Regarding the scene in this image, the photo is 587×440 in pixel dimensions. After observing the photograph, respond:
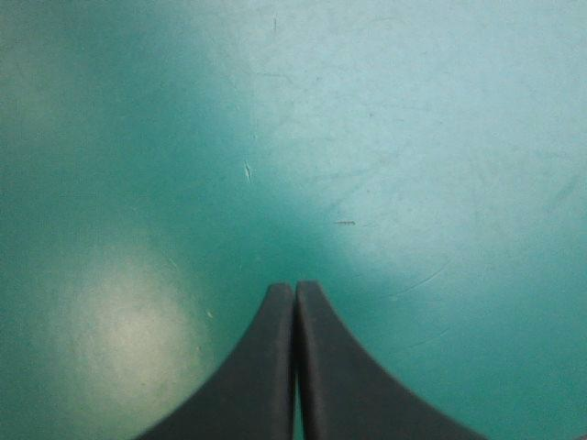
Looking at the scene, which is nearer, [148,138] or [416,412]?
[416,412]

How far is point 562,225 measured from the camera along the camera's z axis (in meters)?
0.203

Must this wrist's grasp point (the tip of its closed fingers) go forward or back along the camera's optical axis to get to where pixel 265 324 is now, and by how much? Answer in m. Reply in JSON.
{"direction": "back", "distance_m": 0.027}

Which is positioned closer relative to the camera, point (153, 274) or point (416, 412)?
point (416, 412)

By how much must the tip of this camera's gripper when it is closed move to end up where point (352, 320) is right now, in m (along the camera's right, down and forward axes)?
(0.026, 0.024, 0.083)

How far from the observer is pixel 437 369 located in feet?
0.659

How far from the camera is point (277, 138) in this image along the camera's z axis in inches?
8.22

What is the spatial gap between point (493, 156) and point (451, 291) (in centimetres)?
6.4

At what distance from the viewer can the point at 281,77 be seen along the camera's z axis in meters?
0.210

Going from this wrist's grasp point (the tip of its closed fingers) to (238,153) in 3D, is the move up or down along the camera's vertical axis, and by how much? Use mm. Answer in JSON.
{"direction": "up", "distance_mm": 52}

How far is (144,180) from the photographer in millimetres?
209

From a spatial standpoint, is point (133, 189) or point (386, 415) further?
point (133, 189)

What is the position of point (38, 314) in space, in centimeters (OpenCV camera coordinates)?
(-11.3, 5.3, 20.7)

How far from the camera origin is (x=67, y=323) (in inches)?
8.13

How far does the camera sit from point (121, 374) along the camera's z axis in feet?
0.670

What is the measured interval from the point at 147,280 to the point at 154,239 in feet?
0.062

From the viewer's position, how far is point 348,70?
210 mm

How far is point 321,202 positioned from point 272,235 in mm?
27

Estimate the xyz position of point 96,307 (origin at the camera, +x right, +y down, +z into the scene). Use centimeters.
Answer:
(-8.7, 5.0, 20.6)

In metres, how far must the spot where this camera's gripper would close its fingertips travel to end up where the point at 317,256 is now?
0.086

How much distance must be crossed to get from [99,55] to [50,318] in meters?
0.123

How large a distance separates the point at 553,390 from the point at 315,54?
0.183 metres

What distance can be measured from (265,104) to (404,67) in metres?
0.066

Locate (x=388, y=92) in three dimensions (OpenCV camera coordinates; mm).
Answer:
(45, -48, 208)

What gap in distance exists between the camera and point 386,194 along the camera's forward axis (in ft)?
0.675
